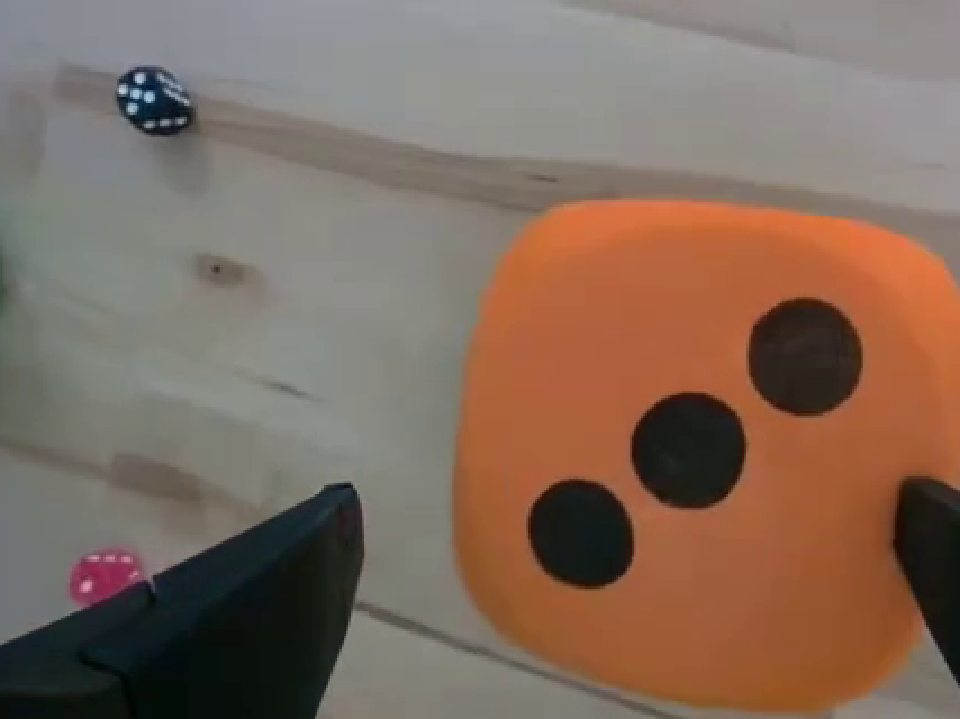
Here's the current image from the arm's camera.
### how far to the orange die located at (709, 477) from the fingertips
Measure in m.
0.012

